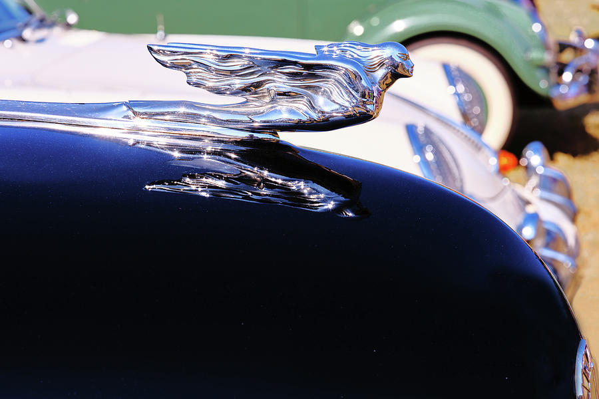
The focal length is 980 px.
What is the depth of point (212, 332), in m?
1.41
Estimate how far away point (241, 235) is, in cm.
150.5
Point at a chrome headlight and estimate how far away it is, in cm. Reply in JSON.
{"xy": [467, 97], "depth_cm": 286.1}
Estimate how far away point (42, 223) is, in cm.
148.8
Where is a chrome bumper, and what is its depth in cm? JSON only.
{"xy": [549, 229], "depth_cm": 250.2}
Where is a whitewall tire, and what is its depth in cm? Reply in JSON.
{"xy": [482, 77], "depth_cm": 385.3}
